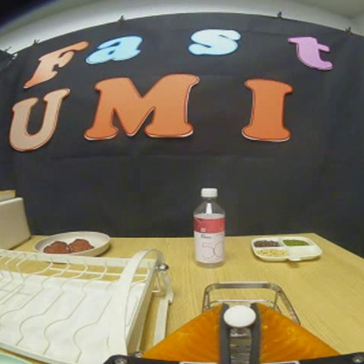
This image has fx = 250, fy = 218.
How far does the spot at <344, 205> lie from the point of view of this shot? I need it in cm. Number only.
65.8
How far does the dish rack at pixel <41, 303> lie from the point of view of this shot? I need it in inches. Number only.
12.0
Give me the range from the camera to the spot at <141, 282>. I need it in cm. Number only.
38.4
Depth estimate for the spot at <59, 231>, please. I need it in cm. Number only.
76.5
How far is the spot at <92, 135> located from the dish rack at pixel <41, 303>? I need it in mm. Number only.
583
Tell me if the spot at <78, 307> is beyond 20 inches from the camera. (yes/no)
no
